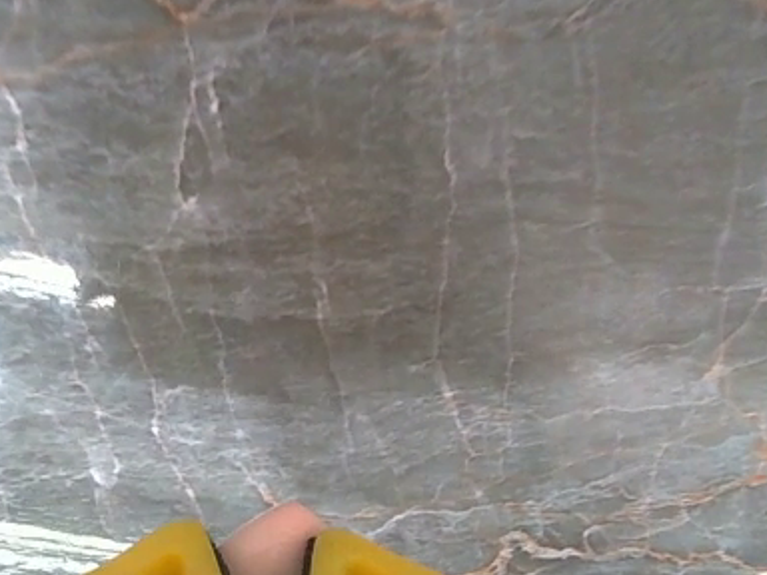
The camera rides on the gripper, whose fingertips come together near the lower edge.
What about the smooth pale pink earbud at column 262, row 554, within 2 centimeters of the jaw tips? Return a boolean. True
